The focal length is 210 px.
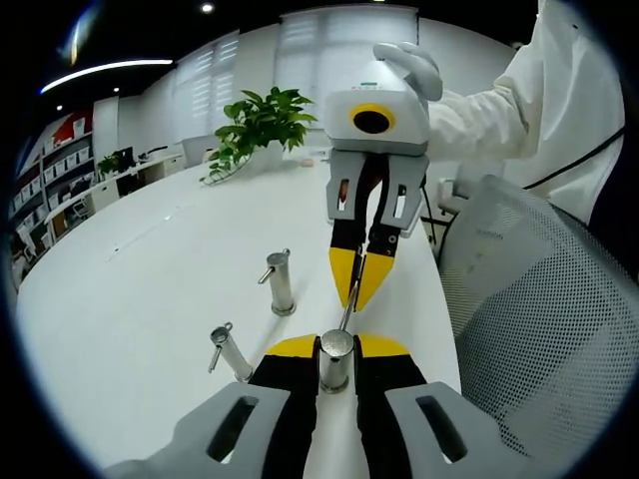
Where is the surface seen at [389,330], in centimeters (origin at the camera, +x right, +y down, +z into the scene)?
(5.8, 8.8, 19.6)

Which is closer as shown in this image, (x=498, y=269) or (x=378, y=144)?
(x=378, y=144)

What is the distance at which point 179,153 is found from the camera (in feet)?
8.581

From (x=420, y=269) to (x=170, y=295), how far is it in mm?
346

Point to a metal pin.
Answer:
(334, 365)

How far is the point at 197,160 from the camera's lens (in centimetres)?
133.9

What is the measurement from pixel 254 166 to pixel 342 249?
0.778m

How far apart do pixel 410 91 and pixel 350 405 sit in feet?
0.720

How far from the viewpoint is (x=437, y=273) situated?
0.278m

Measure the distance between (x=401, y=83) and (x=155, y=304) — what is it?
32.7 centimetres

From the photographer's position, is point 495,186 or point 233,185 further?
point 233,185

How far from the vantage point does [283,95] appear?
2.184ft

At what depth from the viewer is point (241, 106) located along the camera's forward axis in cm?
64.5

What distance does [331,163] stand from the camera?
16.7cm

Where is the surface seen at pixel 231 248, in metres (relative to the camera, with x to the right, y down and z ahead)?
(-0.160, 0.008, 0.306)

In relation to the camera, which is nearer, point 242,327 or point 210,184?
point 242,327

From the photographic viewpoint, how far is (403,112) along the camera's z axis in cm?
10.2

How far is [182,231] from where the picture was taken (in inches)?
13.71
